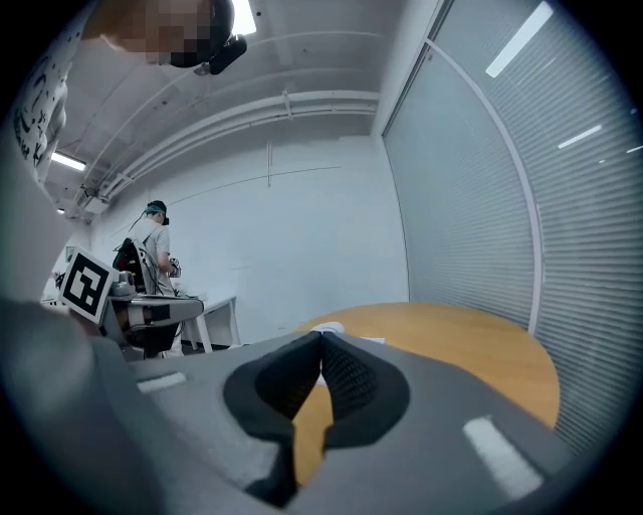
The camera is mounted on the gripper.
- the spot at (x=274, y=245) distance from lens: 169 cm.
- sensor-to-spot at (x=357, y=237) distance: 166 cm.
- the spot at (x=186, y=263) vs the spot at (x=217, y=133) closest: The spot at (x=217, y=133).
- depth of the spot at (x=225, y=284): 169 cm.
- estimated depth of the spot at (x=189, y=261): 171 cm.
